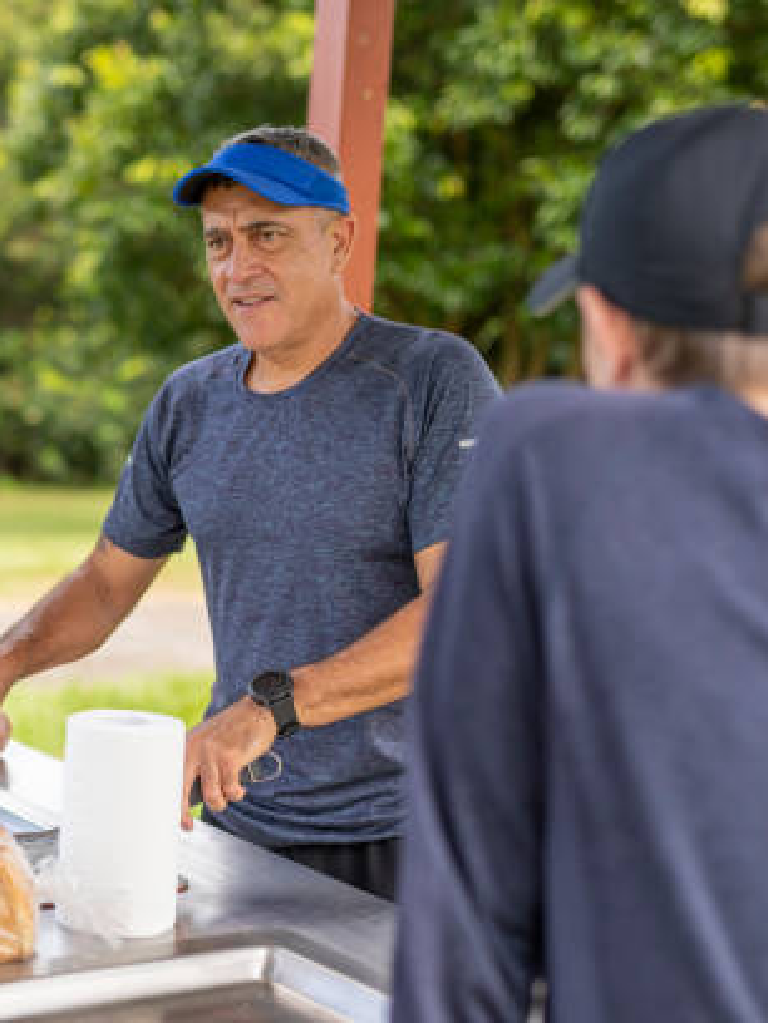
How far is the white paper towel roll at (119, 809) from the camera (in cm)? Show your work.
Edges: (124, 709), (112, 939)
Physical span ~ 25.5 cm
Apparent span = sqrt((124 - 112)**2 + (939 - 709)**2) = 230 px
Focal length ~ 1460 px
Depth = focal length * physical span / apparent span = 1460 * 25.5 / 230 = 161.9 cm
